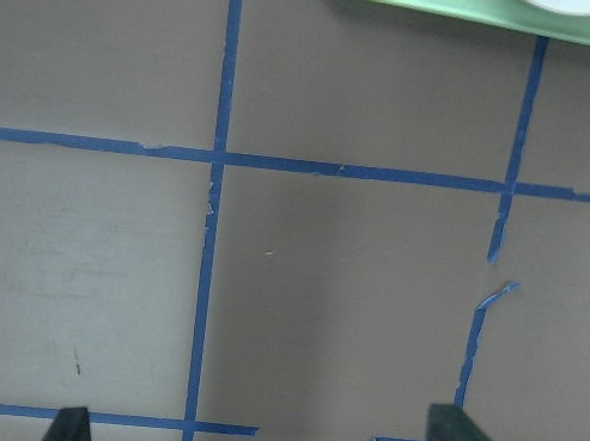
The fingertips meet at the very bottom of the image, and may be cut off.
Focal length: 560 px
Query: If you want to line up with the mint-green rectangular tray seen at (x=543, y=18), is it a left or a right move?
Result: right
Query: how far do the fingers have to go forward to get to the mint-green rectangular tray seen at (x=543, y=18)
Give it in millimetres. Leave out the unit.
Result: 312
